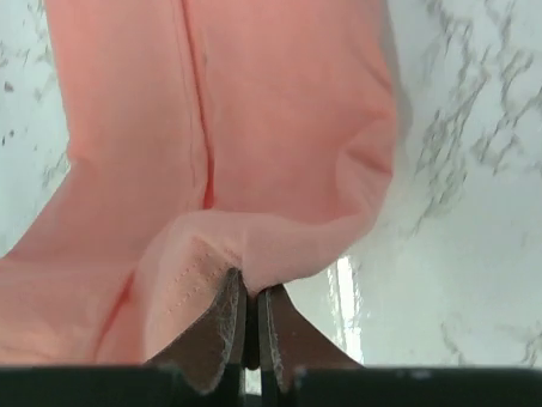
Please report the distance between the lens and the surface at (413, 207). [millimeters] About 237 mm
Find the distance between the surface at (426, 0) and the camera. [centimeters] About 22.2 cm
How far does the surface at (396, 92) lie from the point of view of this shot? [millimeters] About 233 mm
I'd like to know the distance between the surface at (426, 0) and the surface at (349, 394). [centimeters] About 22.9 cm
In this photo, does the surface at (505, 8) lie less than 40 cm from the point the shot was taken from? Yep
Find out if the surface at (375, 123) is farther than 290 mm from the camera Nope
